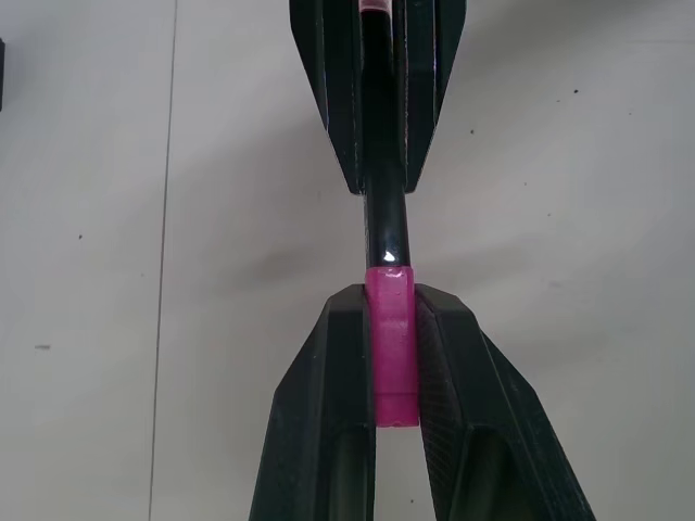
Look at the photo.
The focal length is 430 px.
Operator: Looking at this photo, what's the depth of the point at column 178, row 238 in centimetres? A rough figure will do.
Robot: 23
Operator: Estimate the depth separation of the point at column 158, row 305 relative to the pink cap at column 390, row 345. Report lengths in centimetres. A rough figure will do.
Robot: 13
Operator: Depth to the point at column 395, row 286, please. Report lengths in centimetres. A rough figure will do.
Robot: 9
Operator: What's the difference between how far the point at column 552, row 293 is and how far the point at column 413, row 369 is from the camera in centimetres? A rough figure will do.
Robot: 7
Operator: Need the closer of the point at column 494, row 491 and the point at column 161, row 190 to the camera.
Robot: point at column 494, row 491
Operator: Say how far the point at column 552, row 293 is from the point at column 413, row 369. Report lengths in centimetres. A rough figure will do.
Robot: 10
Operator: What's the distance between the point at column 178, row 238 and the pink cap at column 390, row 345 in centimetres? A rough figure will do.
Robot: 18
